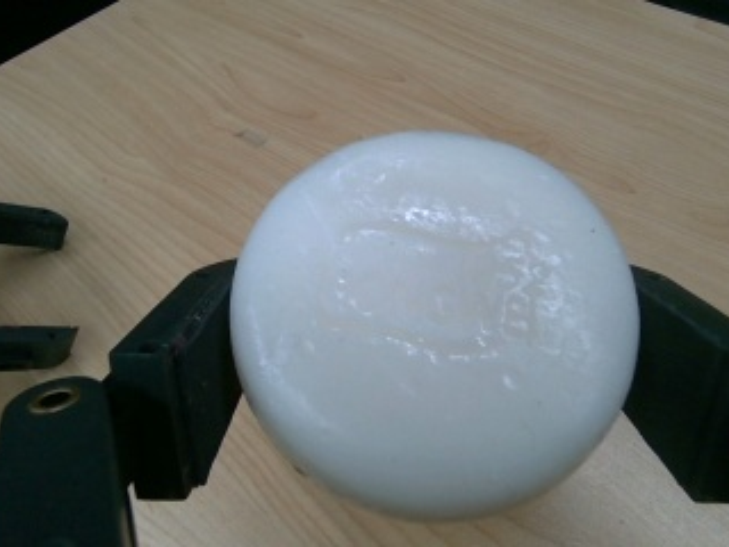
Does the point at (231, 245) appear closer to the camera than the point at (568, 37) in this picture? Return a boolean. -> true
what depth is the point at (572, 69) at
Answer in a sentence. -> From where the picture was taken, the point at (572, 69) is about 31.9 cm away.
what is distance of the point at (144, 142) to the camera
Answer in a sentence. -> The depth of the point at (144, 142) is 32.3 cm.
